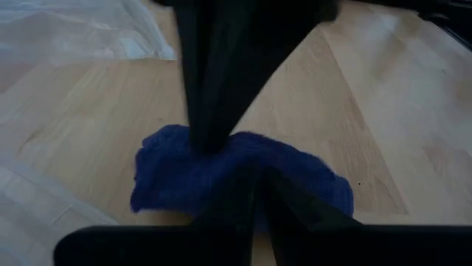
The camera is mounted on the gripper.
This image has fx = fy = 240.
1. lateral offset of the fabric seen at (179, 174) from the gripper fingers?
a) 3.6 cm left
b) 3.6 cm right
a) 3.6 cm left
